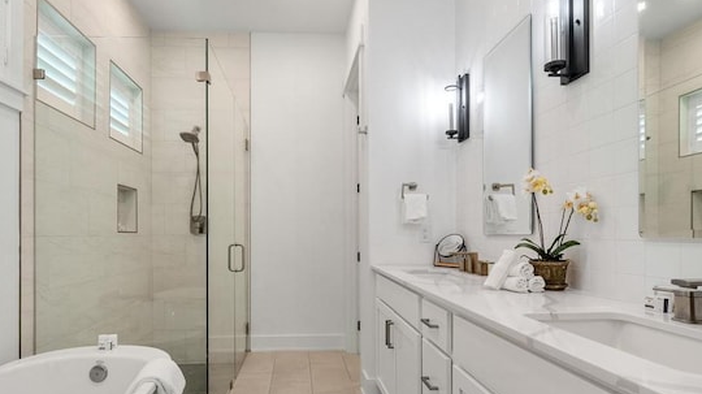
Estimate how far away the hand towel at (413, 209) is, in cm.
259.6
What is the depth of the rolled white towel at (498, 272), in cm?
159.9
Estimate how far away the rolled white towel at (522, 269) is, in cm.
154.4
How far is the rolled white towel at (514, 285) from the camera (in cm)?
151.7
